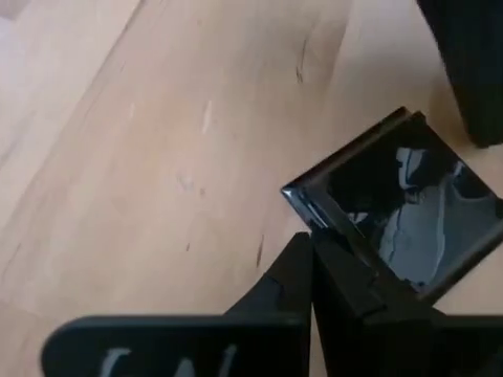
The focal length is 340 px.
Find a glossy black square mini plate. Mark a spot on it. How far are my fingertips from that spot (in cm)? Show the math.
Where the fingertips would meet: pixel (312, 251), depth ~ 11.0 cm
Glossy black square mini plate: pixel (394, 194), depth ~ 11.8 cm
Ahead = object depth - fingertip depth = 11.8 - 11.0 = 0.8 cm
Right of the fingertips ~ 2.9 cm
Down from the fingertips ~ -1.8 cm
Straight-line distance = sqrt(ahead**2 + right**2 + down**2) = sqrt(0.8**2 + 2.9**2 + (-1.8)**2) = 3.5 cm
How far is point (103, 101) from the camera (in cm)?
13.4
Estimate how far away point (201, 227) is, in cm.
11.8
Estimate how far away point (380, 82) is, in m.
0.142
